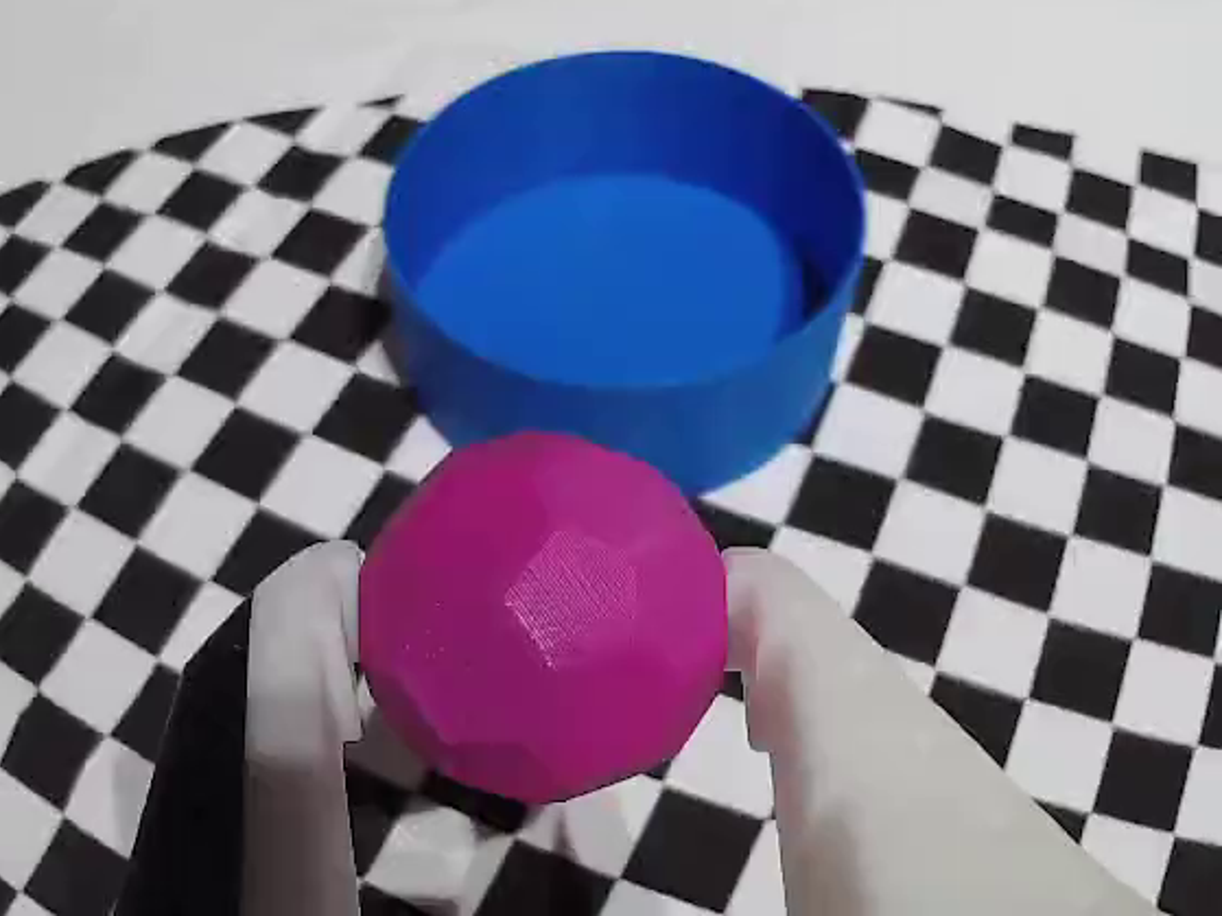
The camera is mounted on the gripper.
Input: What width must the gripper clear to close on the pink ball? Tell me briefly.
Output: Roughly 37 millimetres.
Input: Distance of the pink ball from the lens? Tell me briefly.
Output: Estimated at 110 millimetres.
